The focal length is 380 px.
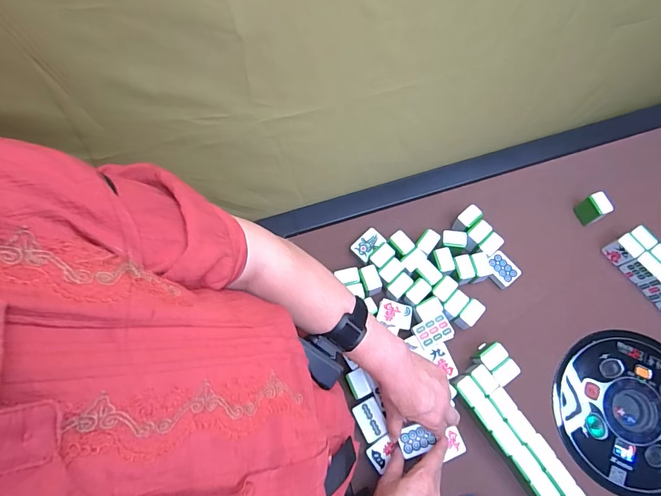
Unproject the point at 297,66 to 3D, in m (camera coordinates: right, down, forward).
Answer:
(-0.033, -0.193, 0.408)

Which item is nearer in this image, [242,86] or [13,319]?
[13,319]

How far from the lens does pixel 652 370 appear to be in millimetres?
538

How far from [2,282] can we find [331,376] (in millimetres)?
302

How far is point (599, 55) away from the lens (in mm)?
508

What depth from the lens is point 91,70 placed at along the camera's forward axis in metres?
0.36

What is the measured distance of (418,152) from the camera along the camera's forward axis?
628mm

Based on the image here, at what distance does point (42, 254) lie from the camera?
21.1 cm

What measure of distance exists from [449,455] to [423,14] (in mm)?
558

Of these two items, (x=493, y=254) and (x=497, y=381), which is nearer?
(x=497, y=381)

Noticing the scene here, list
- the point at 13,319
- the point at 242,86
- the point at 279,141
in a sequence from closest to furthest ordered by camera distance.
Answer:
the point at 13,319 < the point at 242,86 < the point at 279,141

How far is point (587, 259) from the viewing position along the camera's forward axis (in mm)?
612

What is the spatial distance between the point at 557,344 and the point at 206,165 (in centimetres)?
57.9

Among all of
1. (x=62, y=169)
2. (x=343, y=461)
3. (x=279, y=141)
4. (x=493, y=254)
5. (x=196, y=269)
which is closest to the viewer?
(x=62, y=169)

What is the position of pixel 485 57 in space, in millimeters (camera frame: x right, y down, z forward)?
(199, -242, 464)

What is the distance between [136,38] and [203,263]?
0.21 meters

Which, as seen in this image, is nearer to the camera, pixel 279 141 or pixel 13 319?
pixel 13 319

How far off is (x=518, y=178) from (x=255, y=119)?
1.547ft

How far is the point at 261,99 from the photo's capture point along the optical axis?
1.425 ft

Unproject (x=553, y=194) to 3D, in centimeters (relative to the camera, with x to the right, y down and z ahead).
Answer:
(40.7, -9.6, 65.1)

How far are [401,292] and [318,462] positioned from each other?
0.31 metres

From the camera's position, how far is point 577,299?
592 millimetres

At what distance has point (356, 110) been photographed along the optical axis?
1.603ft
